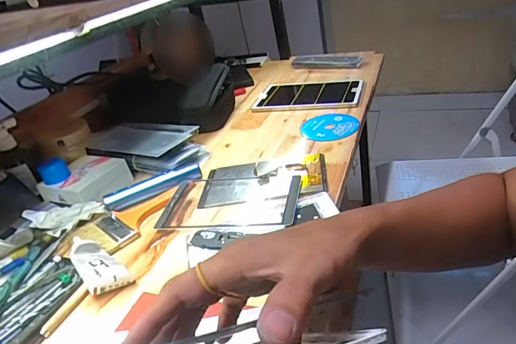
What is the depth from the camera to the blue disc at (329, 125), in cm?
80.1
